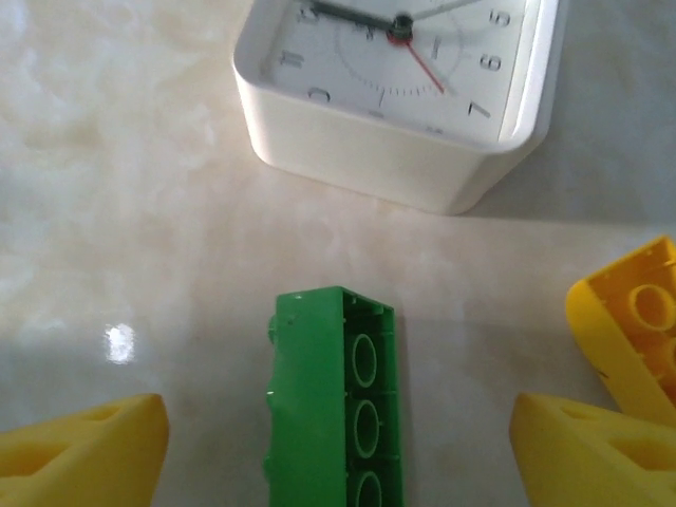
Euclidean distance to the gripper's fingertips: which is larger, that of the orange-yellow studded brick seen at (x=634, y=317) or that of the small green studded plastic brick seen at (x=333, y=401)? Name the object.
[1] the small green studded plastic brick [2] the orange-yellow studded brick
2

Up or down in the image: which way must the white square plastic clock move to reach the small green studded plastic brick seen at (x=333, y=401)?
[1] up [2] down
2

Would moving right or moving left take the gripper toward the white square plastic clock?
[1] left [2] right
2

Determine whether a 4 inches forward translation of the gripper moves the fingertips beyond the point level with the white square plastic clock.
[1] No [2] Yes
2

